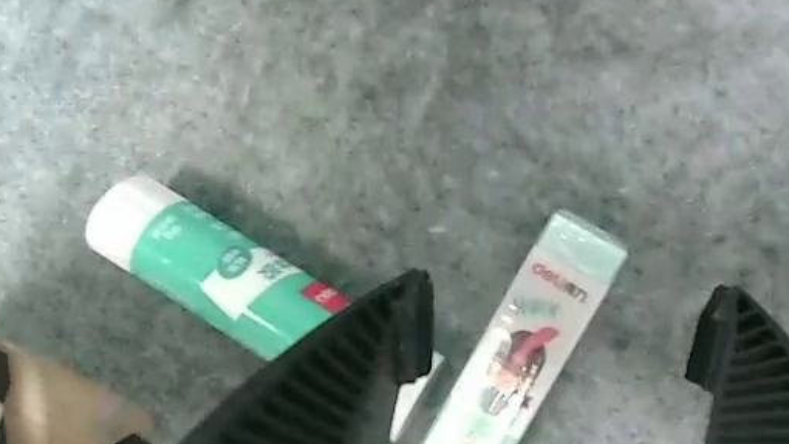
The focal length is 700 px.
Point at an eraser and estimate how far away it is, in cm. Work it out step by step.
Location: (560, 285)
Opposite edges: (483, 336), (555, 378)
Size in pixels = sqrt((555 - 483)**2 + (378 - 336)**2) = 83 px
True size ~ 1.6 cm
Depth = focal length * true size / size in pixels = 700 * 1.6 / 83 = 13.5 cm
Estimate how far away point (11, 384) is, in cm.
17.3
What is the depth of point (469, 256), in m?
0.153
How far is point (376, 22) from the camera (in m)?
0.156
